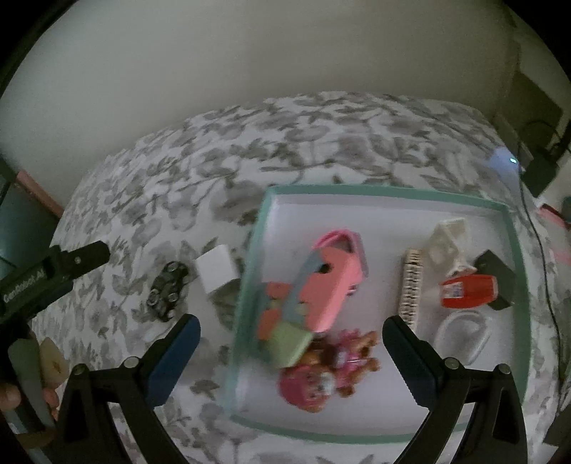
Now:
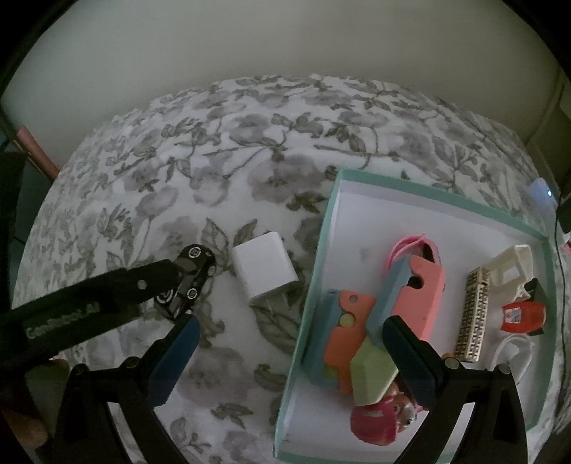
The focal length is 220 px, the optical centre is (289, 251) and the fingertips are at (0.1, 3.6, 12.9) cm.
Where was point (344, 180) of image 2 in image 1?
[278, 195]
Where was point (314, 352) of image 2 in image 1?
[251, 332]
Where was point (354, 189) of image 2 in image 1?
[287, 200]
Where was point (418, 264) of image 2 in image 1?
[328, 253]
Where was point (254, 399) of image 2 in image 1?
[220, 375]
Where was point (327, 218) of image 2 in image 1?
[257, 228]
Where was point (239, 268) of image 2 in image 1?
[200, 274]
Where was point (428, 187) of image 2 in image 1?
[355, 185]
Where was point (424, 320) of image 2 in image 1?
[328, 299]
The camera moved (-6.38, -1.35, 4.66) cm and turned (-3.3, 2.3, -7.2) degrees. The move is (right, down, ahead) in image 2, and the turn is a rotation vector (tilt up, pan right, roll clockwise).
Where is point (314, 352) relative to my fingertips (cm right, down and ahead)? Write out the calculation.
Same point in image 1: (251, 332)
Lens distortion: small
Corrected for the turn = (251, 332) rotated by (3.3, -2.3, 7.2) degrees = (234, 313)
Parallax in x = 234 - 314 = -80 px
Pixels from centre = 234 - 289 = -55 px
Depth = (focal length * move right - pixels from centre * move ahead) / parallax = (220 * (-6.38) - (-55) * 4.66) / (-80) = (-1403.6 - (-256.3)) / (-80) = -1147.3 / (-80) = 14.3 cm
Right of the camera: about 1.8 cm
Down from the camera: about 7.2 cm
From the fingertips = (right, down, depth) - fingertips = (1.8, 7.2, 14.3) - (0.1, 3.6, 12.9) = (1.7, 3.6, 1.4) cm
Between the fingers? no
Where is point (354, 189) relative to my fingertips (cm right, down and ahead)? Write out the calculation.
Same point in image 1: (287, 200)
Lens distortion: small
Corrected for the turn = (287, 200) rotated by (3.3, -2.3, 7.2) degrees = (285, 186)
Parallax in x = 285 - 354 = -69 px
Pixels from centre = 285 - 289 = -4 px
Depth = (focal length * move right - pixels from centre * move ahead) / parallax = (220 * (-6.38) - (-4) * 4.66) / (-69) = (-1403.6 - (-18.64)) / (-69) = -1384.96 / (-69) = 20.1 cm
Right of the camera: about 6.3 cm
Down from the camera: about -6.0 cm
From the fingertips = (right, down, depth) - fingertips = (6.3, -6.0, 20.1) - (0.1, 3.6, 12.9) = (6.2, -9.6, 7.2) cm
Between the fingers? no
